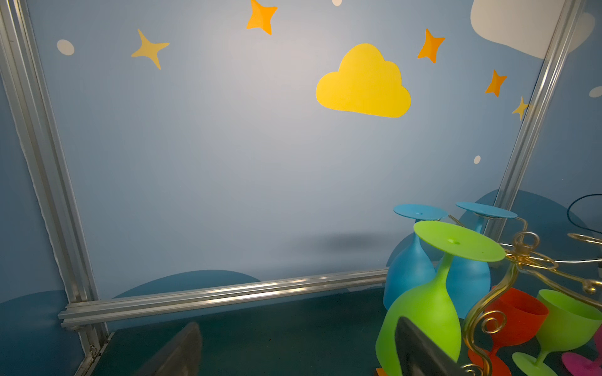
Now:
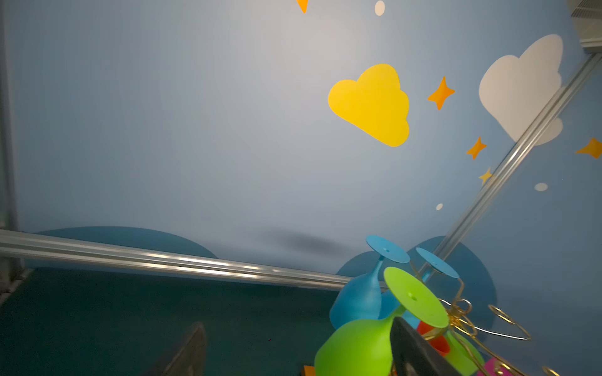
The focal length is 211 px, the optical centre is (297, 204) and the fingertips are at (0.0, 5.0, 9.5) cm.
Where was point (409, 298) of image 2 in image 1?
[451, 244]
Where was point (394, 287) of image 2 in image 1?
[430, 238]
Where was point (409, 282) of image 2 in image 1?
[447, 229]
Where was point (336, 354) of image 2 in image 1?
[393, 331]
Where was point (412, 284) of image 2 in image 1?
[450, 231]
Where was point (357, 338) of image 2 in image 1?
[410, 308]
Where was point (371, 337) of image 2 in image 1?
[425, 302]
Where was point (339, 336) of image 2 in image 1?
[392, 314]
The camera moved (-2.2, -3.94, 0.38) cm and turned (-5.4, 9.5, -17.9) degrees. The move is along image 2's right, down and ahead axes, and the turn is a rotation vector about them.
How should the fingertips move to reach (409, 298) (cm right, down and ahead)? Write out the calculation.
Same point in image 1: (451, 244)
Lens distortion: small, but non-square pixels can throw off triangulation
Depth ≈ 21.5 cm
Right of the camera ≈ 11.4 cm
Down from the camera ≈ 8.9 cm
From the fingertips = (right, down, depth) - fingertips = (11.4, 8.9, 21.5) - (0.0, 5.0, 9.5) = (11.4, 3.9, 12.0) cm
Is that point where the fingertips would close? no
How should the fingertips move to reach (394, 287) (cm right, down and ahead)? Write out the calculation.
Same point in image 1: (430, 238)
Lens distortion: small, but non-square pixels can throw off triangulation
Depth ≈ 21.9 cm
Right of the camera ≈ 10.1 cm
Down from the camera ≈ 8.0 cm
From the fingertips = (right, down, depth) - fingertips = (10.1, 8.0, 21.9) - (0.0, 5.0, 9.5) = (10.1, 3.0, 12.4) cm
Is that point where the fingertips would close? no
